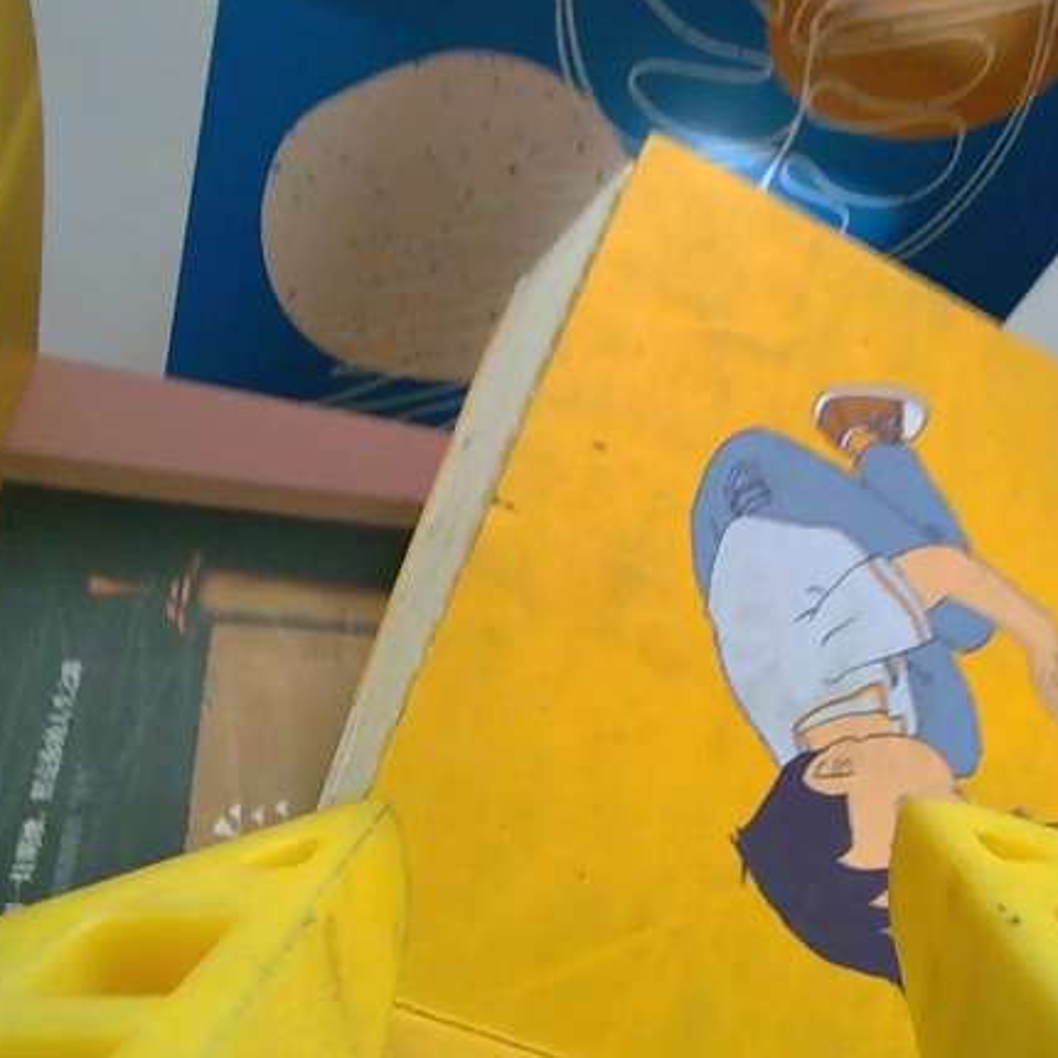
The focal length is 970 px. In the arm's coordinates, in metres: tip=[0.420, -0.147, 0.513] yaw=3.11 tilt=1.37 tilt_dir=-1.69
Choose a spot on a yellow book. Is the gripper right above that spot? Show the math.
Yellow book: pixel (788, 557)
Where the gripper would land: (510, 1019)
Offset right in the picture ≈ 0.027 m
Offset up in the picture ≈ 0.061 m
Picture right, in the arm's axes = (cos(yaw), sin(yaw)) = (cos(3.11), sin(3.11)) = (-1.000, 0.032)
Picture up, in the arm's axes = (-sin(yaw), cos(yaw)) = (-0.032, -1.000)
Move = offset right × picture right + offset up × picture up = 0.027 × (-1.000, 0.032) + 0.061 × (-0.032, -1.000) = (-0.029, -0.060) m
New position = tip + move = (0.420, -0.147) + (-0.029, -0.060) = (0.391, -0.207) m
Length of the move = √((-0.029)² + (-0.060)²) = 0.067 m
Lined up (within 0.02 m)? 0.067 ≥ 0.02, so no
